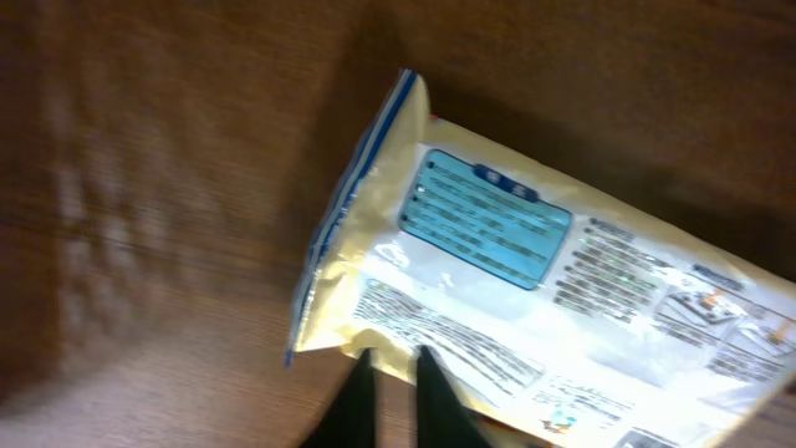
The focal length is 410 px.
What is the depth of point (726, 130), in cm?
16.4
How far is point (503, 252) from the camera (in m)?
0.15
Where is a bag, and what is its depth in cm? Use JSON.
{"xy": [610, 334], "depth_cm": 16.2}
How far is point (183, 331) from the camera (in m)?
0.22
